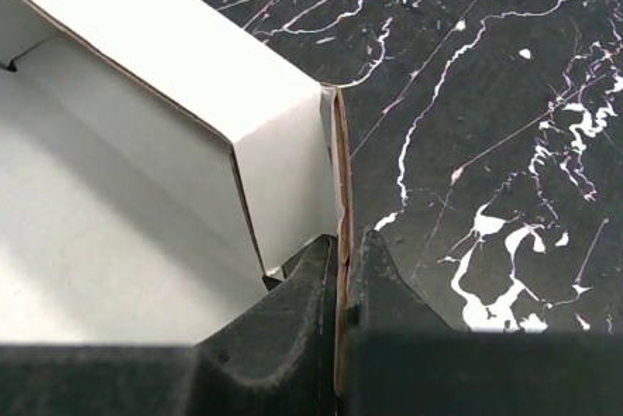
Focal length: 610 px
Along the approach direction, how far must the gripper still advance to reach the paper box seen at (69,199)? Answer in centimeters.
3.0 cm

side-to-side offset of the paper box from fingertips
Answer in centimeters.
left: 8.6 cm

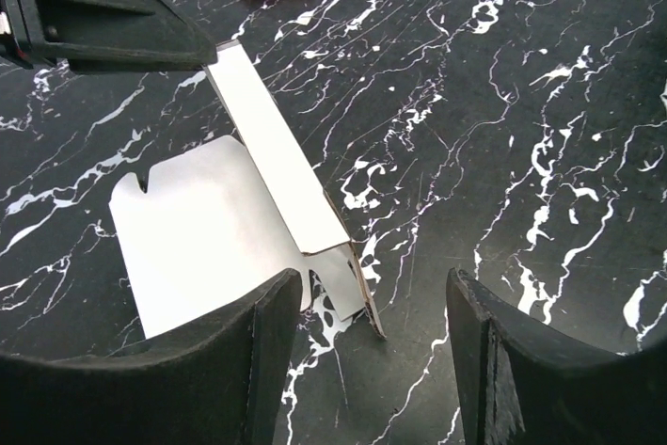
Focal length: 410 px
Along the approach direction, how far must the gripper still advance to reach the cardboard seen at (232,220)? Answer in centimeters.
10.3 cm

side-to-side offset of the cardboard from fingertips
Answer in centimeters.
left: 10.1 cm

